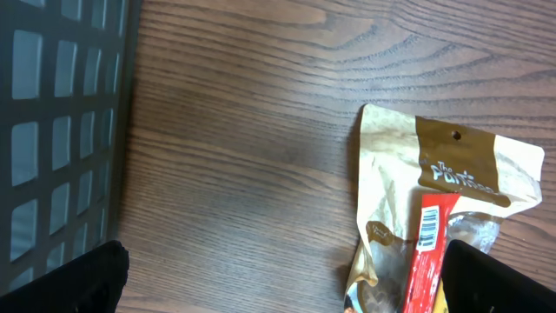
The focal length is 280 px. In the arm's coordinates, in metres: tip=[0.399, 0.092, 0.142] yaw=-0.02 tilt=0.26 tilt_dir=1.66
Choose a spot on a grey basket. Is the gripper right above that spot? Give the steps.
Grey basket: pixel (68, 42)
Where the gripper would land: (282, 162)
Error right in the picture ≈ -0.103 m
Error up in the picture ≈ 0.078 m
Picture right, in the arm's axes = (cos(yaw), sin(yaw)) = (cos(-0.02), sin(-0.02)) = (1.000, -0.020)
Picture up, in the arm's axes = (-sin(yaw), cos(yaw)) = (0.020, 1.000)
Move = error right × picture right + error up × picture up = -0.103 × (1.000, -0.020) + 0.078 × (0.020, 1.000) = (-0.101, 0.080) m
Target = tip + move = (0.399, 0.092) + (-0.101, 0.080) = (0.298, 0.172) m
Distance to move = √((-0.101)² + 0.080²) = 0.129 m
Lined up (within 0.02 m)? 0.129 ≥ 0.02, so no
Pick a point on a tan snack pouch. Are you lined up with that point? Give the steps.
Tan snack pouch: pixel (426, 156)
Where the gripper would land: (282, 162)
Error right in the picture ≈ 0.109 m
Error up in the picture ≈ 0.013 m
Picture right, in the arm's axes = (cos(yaw), sin(yaw)) = (cos(-0.02), sin(-0.02)) = (1.000, -0.020)
Picture up, in the arm's axes = (-sin(yaw), cos(yaw)) = (0.020, 1.000)
Move = error right × picture right + error up × picture up = 0.109 × (1.000, -0.020) + 0.013 × (0.020, 1.000) = (0.109, 0.011) m
Target = tip + move = (0.399, 0.092) + (0.109, 0.011) = (0.508, 0.103) m
Distance to move = √(0.109² + 0.011²) = 0.110 m
Lined up (within 0.02 m)? 0.110 ≥ 0.02, so no
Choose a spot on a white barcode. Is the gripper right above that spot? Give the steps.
White barcode: pixel (429, 216)
Where the gripper would land: (282, 162)
Error right in the picture ≈ 0.105 m
Error up in the picture ≈ -0.026 m
Picture right, in the arm's axes = (cos(yaw), sin(yaw)) = (cos(-0.02), sin(-0.02)) = (1.000, -0.020)
Picture up, in the arm's axes = (-sin(yaw), cos(yaw)) = (0.020, 1.000)
Move = error right × picture right + error up × picture up = 0.105 × (1.000, -0.020) + (-0.026) × (0.020, 1.000) = (0.104, -0.028) m
Target = tip + move = (0.399, 0.092) + (0.104, -0.028) = (0.503, 0.064) m
Distance to move = √(0.104² + (-0.028)²) = 0.108 m
Lined up (within 0.02 m)? 0.108 ≥ 0.02, so no
